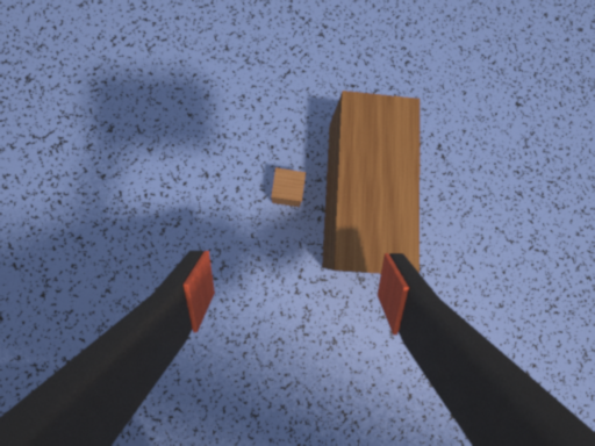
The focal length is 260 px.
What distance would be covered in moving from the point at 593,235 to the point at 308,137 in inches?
8.64

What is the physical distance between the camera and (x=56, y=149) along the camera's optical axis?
0.570 ft

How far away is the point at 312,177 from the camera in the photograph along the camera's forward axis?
0.602 ft

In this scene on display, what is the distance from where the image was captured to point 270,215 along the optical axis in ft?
0.584

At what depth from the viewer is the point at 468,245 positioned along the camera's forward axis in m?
0.185

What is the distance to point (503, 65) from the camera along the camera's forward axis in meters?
0.206

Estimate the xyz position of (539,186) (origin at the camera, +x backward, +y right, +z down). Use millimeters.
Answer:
(-194, 179, -27)

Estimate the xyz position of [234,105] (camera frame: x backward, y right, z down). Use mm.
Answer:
(-186, -45, -83)

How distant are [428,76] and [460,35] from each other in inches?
1.82

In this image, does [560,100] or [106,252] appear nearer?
[106,252]

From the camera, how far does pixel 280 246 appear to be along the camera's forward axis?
0.176 meters

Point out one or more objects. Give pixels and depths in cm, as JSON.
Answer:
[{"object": "block", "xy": [372, 182], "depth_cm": 14.4}]

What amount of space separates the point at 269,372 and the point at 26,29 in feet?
0.936

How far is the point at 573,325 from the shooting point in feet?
0.599

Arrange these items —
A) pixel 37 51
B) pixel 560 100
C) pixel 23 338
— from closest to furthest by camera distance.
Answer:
pixel 23 338 → pixel 37 51 → pixel 560 100

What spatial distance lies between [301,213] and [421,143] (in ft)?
0.336

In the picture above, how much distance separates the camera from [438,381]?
0.077m

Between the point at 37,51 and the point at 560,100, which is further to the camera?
the point at 560,100
